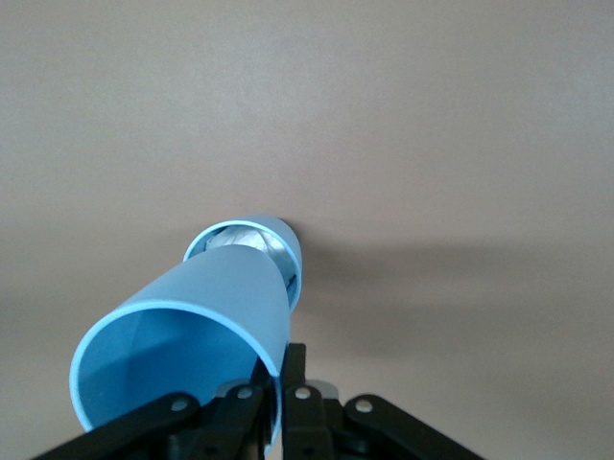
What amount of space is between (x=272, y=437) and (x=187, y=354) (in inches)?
2.81

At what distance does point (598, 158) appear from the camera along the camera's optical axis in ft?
1.02

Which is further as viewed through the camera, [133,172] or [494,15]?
[133,172]

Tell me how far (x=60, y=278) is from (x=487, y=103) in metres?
0.43

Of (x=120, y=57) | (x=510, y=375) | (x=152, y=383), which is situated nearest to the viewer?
(x=152, y=383)

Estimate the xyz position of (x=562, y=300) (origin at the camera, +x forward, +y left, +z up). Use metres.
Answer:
(0.335, -0.231, -0.063)

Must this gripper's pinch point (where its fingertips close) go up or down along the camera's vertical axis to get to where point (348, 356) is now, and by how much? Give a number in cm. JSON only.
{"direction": "down", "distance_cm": 6.0}

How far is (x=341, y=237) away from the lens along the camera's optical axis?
1.106 ft

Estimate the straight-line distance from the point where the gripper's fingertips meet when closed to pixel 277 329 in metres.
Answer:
0.03

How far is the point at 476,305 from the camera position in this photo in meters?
0.34

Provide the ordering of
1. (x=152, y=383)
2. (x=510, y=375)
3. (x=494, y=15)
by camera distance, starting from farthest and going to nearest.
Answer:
1. (x=510, y=375)
2. (x=494, y=15)
3. (x=152, y=383)

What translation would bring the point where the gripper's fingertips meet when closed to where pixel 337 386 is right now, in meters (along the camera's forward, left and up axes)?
(0.198, -0.038, -0.092)

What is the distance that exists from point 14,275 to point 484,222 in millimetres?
450

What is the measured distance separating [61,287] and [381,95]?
35.2 cm

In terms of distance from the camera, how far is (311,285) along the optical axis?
34.7 centimetres

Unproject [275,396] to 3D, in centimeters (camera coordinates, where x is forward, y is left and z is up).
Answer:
(13.3, 1.2, -5.9)

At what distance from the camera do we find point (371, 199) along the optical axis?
12.99 inches

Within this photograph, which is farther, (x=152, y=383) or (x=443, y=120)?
(x=443, y=120)

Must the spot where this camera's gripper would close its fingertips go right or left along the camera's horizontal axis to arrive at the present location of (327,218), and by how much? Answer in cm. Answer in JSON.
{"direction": "right", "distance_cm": 2.7}

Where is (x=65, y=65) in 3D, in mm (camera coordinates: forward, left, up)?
(326, 216, 147)

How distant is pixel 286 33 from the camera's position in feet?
1.02

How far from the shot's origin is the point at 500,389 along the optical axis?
13.90 inches

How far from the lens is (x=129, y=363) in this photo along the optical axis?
0.509ft

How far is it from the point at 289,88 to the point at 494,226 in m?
0.22

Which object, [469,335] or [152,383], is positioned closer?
[152,383]

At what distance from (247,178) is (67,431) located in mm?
334

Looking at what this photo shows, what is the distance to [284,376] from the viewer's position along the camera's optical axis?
13.0cm
